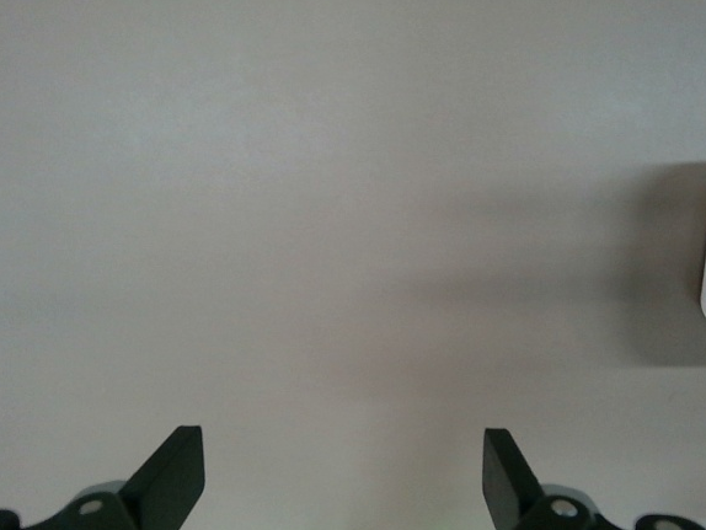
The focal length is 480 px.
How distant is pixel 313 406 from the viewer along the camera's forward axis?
625 millimetres

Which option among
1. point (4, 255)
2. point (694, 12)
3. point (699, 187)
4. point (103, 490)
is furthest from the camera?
point (4, 255)

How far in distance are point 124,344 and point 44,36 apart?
36.8 cm

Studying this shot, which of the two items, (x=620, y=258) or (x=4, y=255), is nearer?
(x=620, y=258)

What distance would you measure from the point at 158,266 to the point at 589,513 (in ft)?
1.89

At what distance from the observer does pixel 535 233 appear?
561mm

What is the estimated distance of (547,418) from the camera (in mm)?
612

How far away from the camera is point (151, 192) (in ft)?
1.89

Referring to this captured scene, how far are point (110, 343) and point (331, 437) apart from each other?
0.31 meters

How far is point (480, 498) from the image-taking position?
64.2cm

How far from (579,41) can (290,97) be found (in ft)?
1.07

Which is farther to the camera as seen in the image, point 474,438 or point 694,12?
point 474,438

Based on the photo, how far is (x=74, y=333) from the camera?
620mm

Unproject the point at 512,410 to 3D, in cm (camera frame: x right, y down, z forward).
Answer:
(20.9, 19.0, 61.2)

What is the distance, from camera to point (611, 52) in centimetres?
51.5

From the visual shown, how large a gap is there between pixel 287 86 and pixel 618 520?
0.72m

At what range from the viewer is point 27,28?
1.785ft

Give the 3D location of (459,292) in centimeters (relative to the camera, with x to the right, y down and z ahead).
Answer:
(13.1, 3.3, 58.2)

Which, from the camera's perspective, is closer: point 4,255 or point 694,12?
point 694,12

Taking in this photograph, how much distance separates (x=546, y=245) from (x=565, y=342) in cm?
12.9

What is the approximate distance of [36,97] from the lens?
0.56 meters

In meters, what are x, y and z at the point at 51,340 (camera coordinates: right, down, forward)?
(-0.389, 0.097, 0.624)

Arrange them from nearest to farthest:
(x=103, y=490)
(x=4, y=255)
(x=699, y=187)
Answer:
(x=103, y=490) < (x=699, y=187) < (x=4, y=255)
